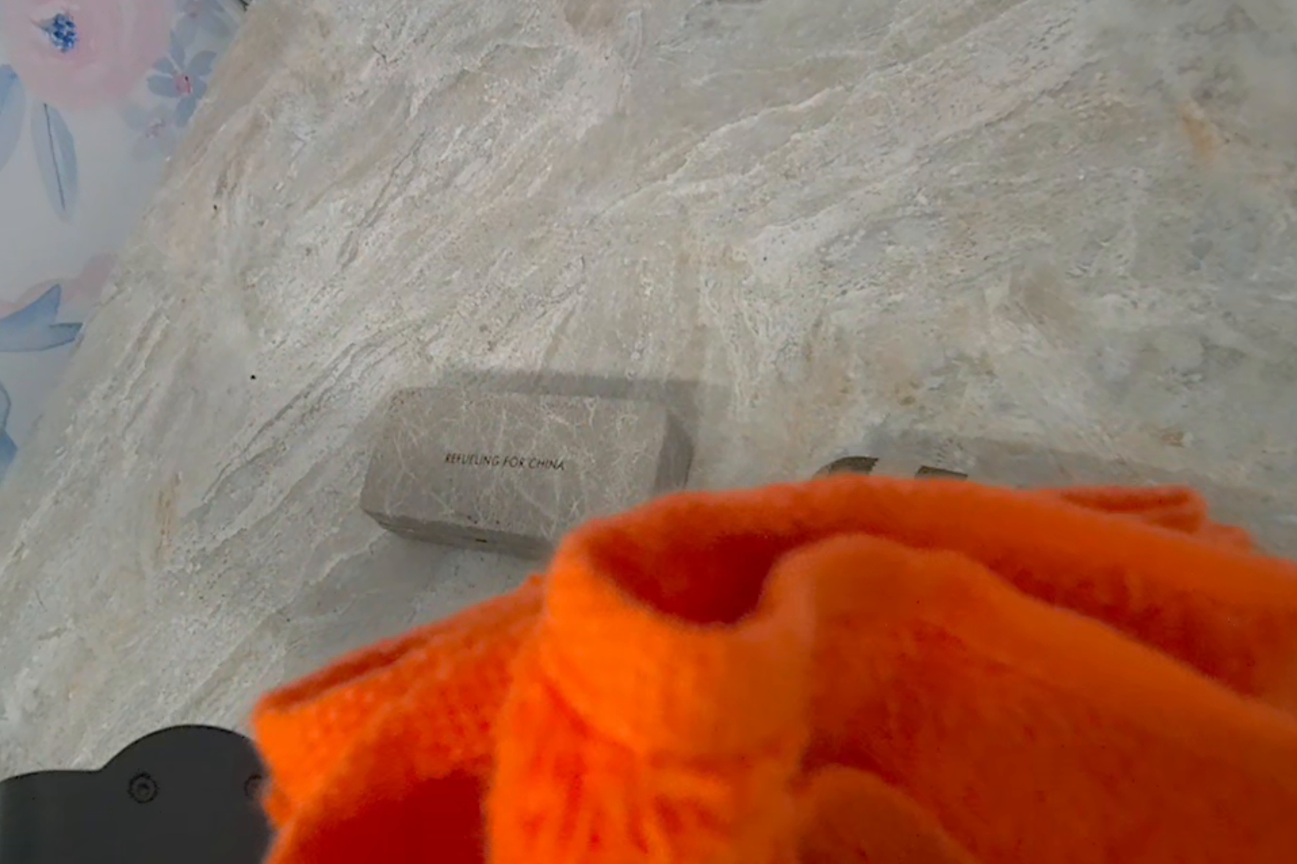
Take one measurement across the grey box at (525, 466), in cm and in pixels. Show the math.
True span ~ 7.2 cm
Endpoints: (520, 554), (531, 391)
Apparent span = sqrt((531 - 520)**2 + (554 - 391)**2) = 163 px
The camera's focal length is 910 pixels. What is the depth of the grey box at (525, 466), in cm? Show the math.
Distance = focal length * true span / apparent span = 910 * 7.2 / 163 = 40.2 cm
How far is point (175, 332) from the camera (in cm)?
64.3
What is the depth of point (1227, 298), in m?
0.336
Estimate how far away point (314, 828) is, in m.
0.074
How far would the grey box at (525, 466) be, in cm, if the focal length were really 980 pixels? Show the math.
Distance = focal length * true span / apparent span = 980 * 7.2 / 163 = 43.3 cm
